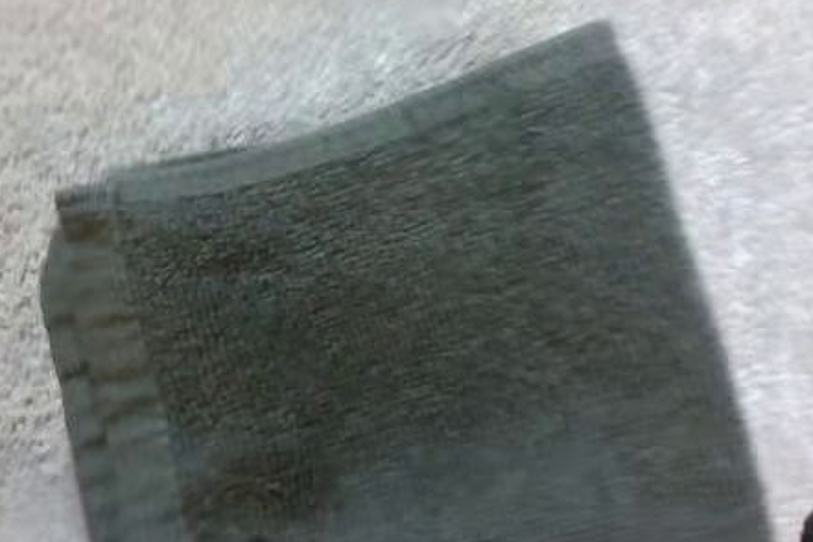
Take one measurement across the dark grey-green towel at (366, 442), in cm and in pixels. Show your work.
Real size: about 14.9 cm
Opposite edges: (89, 528), (714, 335)
Size in the image = sqrt((714 - 89)^2 + (528 - 335)^2) = 654 px
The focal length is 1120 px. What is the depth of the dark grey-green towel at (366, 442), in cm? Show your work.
Distance from the camera = focal length * real size / size in the image = 1120 * 14.9 / 654 = 25.5 cm
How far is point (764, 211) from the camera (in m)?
0.288
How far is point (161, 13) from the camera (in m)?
0.289
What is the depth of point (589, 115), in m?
0.252
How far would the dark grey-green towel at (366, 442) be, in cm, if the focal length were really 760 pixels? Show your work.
Distance from the camera = focal length * real size / size in the image = 760 * 14.9 / 654 = 17.3 cm
